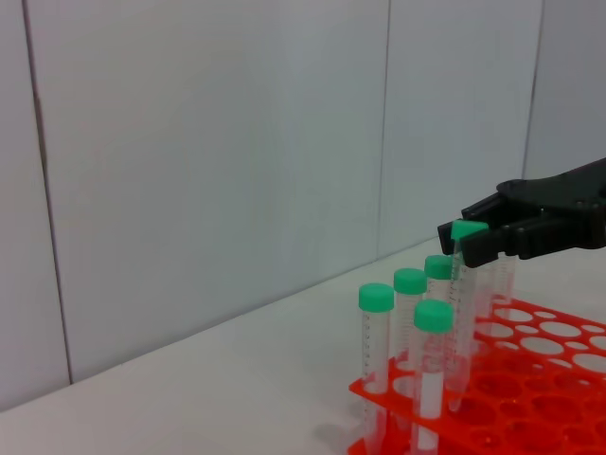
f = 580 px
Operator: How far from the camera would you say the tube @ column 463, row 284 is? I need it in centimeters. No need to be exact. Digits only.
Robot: 36
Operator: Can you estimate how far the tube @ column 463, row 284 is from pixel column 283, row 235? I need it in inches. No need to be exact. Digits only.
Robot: 10
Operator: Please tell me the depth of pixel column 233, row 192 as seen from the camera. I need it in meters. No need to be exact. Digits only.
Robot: 0.53
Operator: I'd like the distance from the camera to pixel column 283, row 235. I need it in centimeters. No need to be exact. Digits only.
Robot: 59
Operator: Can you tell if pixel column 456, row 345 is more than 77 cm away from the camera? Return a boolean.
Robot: False
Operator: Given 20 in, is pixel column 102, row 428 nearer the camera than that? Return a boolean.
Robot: True
